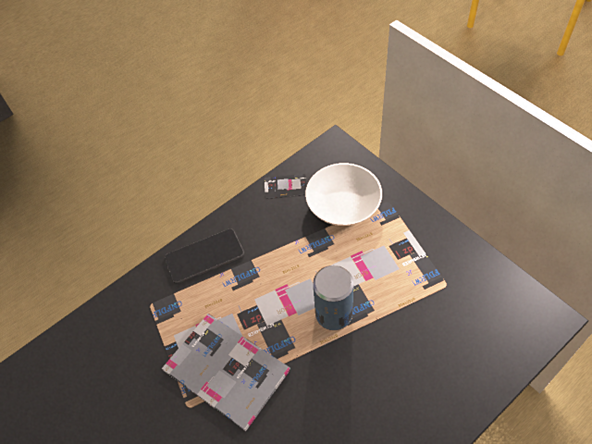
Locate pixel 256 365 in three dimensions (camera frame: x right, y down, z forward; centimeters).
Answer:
(-6.6, 24.3, 102.3)

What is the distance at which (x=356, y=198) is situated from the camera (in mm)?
1210

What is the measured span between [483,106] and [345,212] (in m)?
0.34

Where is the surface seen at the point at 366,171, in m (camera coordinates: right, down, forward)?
(0.141, -0.100, 1.206)

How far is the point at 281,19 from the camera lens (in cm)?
265.0

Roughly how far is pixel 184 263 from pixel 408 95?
24.28 inches

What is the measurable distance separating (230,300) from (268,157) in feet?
3.86

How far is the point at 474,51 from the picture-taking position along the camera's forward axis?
2466 mm

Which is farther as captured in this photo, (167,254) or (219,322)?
(167,254)

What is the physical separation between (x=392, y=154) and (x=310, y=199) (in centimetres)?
43.4

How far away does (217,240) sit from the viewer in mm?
1171

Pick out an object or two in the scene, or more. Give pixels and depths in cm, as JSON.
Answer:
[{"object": "book", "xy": [227, 371], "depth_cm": 102.1}, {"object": "phone", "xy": [203, 255], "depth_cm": 115.4}, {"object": "can", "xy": [333, 297], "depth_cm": 96.1}, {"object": "card", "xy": [285, 186], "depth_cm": 124.3}]

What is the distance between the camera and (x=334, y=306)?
977 mm

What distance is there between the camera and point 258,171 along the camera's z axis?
7.173 ft

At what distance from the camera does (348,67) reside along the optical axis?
2.46 m

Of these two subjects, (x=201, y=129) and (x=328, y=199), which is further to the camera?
(x=201, y=129)

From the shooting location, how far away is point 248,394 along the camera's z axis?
997 mm

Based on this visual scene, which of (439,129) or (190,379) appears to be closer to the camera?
(190,379)
